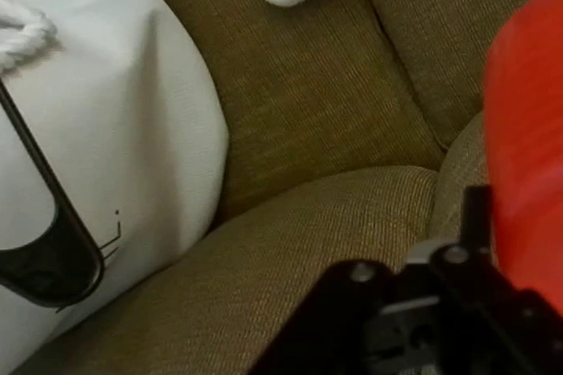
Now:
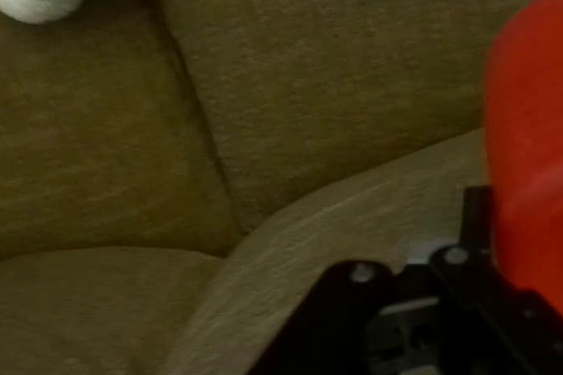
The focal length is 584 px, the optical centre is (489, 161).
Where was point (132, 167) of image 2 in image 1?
[359, 107]
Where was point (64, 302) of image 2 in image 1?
[344, 196]
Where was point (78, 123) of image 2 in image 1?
[319, 79]
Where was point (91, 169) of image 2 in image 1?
[330, 114]
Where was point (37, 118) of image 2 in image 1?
[290, 81]
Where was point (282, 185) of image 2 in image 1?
[471, 99]
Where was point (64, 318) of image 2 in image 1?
[349, 203]
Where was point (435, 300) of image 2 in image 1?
on the gripper
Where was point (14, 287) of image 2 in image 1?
[304, 196]
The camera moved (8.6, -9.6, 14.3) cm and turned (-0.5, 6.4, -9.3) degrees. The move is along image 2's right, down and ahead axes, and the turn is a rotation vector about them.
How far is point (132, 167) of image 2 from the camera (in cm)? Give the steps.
Same point in image 1: (359, 107)
Lens distortion: small
With the camera's turn undone = (359, 107) rotated by (0.5, -6.4, 9.3) degrees = (300, 74)
Disparity in x = 300 - 132 = 168 px
Pixels from centre = 300 - 489 = -189 px
Depth = (focal length · move right - pixels from centre · move ahead) / disparity = (584 · 8.6 - (-189) · 14.3) / 168 = (5022.4 - (-2702.7)) / 168 = 7725.1 / 168 = 46.0 cm
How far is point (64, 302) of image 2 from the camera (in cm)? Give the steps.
Same point in image 1: (344, 196)
Lens distortion: small
With the camera's turn undone = (344, 196) rotated by (0.5, -6.4, 9.3) degrees = (269, 162)
Disparity in x = 269 - 64 = 205 px
Pixels from centre = 269 - 489 = -220 px
Depth = (focal length · move right - pixels from centre · move ahead) / disparity = (584 · 8.6 - (-220) · 14.3) / 205 = (5022.4 - (-3146)) / 205 = 8168.4 / 205 = 39.8 cm
